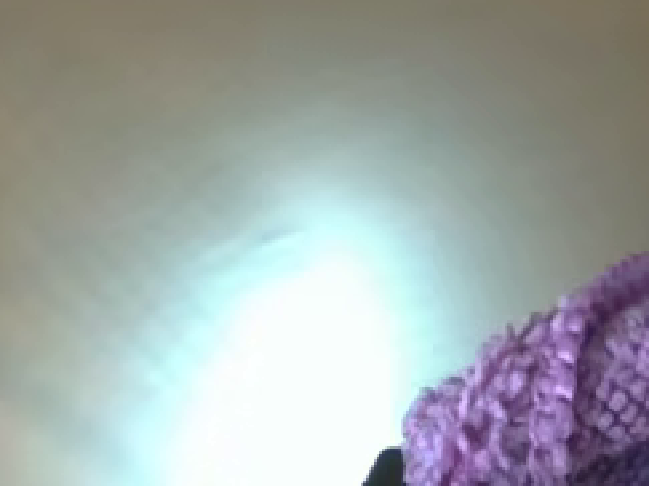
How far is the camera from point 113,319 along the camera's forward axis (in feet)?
0.653

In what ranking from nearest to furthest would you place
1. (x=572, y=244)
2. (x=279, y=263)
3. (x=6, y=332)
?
(x=572, y=244)
(x=279, y=263)
(x=6, y=332)

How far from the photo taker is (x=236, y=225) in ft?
0.603

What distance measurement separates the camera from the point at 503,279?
160mm

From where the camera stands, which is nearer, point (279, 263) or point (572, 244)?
point (572, 244)

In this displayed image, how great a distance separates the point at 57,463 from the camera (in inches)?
8.23

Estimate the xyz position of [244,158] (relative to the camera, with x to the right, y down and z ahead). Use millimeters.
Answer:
(-16, -18, 182)

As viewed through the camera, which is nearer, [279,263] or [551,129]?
[551,129]

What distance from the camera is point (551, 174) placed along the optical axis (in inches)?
6.08

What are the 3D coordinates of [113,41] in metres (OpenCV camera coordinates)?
(-0.045, -0.044, 0.194)

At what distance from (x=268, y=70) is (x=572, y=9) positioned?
6.3 cm

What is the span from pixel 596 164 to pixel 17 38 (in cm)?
13.5

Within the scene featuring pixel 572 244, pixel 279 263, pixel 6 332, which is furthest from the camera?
pixel 6 332

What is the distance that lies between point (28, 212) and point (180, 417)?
60 millimetres

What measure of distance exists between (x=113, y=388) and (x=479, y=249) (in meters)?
0.090

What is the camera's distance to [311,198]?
0.577 ft

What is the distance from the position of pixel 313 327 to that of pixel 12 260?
0.078 meters

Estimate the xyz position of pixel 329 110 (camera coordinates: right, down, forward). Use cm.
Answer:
(0.2, -2.6, 17.3)

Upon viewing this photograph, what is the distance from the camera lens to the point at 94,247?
20.0 centimetres

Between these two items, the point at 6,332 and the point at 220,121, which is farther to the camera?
the point at 6,332

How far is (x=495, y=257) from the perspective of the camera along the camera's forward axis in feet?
0.526

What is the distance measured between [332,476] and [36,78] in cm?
11.1

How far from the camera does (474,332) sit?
16.3 centimetres
